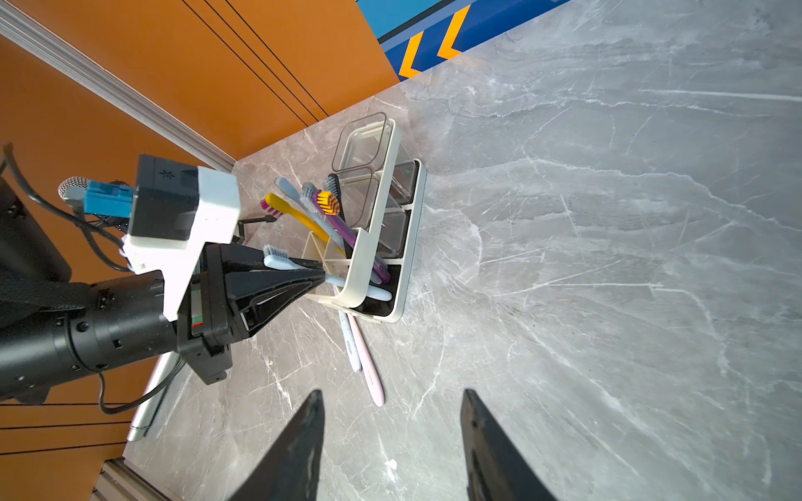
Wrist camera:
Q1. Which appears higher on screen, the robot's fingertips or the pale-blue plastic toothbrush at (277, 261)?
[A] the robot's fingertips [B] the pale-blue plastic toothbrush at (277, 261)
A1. B

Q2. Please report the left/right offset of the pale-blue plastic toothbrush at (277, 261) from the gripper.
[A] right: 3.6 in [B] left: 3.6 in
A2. B

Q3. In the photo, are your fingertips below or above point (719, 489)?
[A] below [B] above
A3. B

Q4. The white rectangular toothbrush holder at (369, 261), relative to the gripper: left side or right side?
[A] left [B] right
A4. A

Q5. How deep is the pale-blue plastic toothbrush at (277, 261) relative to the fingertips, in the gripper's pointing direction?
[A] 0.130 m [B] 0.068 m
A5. A

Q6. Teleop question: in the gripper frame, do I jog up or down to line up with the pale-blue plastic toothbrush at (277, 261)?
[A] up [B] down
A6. B

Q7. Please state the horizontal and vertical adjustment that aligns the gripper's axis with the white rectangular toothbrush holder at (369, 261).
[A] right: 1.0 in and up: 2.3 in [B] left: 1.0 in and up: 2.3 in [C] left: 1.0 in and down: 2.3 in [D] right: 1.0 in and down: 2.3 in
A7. C

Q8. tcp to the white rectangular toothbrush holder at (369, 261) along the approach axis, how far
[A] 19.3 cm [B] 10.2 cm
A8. A

